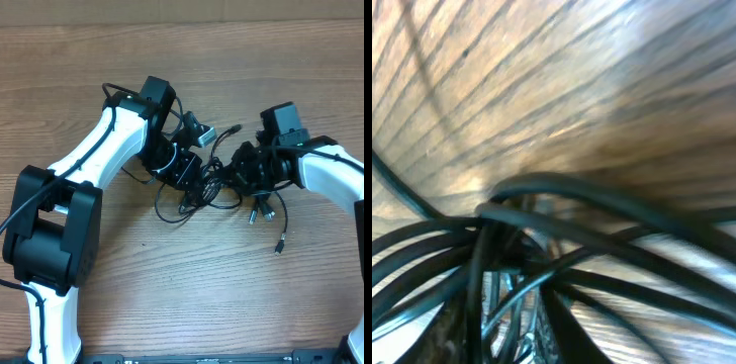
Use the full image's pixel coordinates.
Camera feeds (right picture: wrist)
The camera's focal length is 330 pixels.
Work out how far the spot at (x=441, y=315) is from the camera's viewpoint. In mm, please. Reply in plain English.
The camera sees the spot at (x=441, y=315) at a depth of 70 mm.
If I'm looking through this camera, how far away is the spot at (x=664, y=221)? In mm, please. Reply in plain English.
The spot at (x=664, y=221) has a depth from the camera of 84 mm.
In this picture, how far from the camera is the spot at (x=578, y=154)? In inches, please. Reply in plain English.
Measured from the camera, the spot at (x=578, y=154) is 3.5 in away.
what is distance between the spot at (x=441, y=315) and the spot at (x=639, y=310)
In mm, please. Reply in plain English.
The vector from the spot at (x=441, y=315) to the spot at (x=639, y=310) has a length of 67 mm.
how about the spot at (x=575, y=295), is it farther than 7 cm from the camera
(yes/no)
yes
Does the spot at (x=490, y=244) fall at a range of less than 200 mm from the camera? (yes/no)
yes
